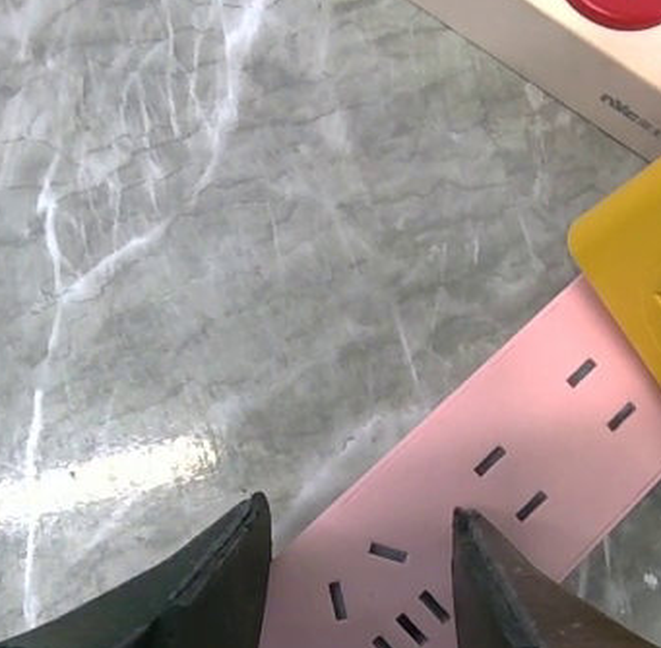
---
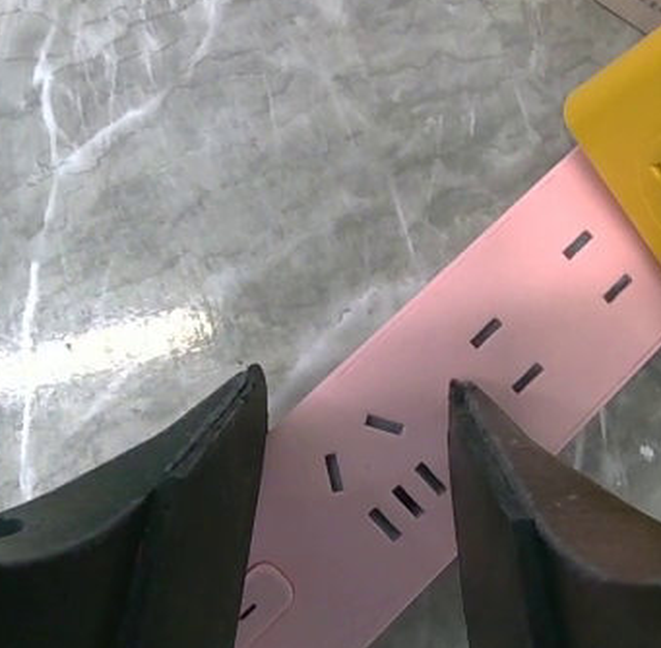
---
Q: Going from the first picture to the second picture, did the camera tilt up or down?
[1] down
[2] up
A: 1
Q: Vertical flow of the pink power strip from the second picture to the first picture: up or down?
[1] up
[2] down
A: 2
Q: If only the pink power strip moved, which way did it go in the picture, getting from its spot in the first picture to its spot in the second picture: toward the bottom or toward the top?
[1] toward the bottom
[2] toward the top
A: 2
